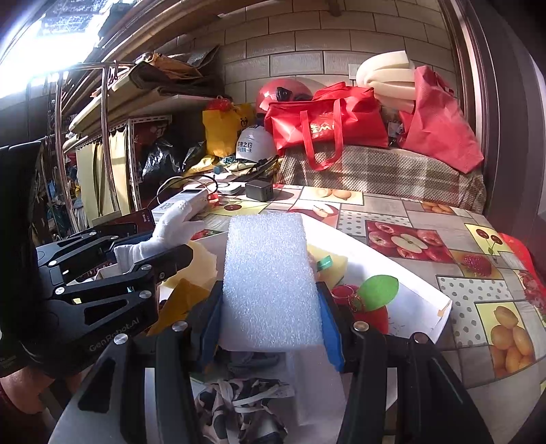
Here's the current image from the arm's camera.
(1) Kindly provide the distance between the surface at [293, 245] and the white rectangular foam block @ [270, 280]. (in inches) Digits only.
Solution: 1.2
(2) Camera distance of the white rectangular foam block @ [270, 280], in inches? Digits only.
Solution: 4.7
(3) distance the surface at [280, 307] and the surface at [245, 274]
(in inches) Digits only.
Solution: 1.1
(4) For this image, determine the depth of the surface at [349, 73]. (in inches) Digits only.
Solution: 26.6
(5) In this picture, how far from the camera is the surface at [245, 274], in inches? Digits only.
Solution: 4.8
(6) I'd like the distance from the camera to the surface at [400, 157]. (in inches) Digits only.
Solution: 19.6
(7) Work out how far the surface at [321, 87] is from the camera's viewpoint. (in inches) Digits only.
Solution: 25.7
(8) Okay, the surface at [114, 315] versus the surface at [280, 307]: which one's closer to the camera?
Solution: surface at [114, 315]
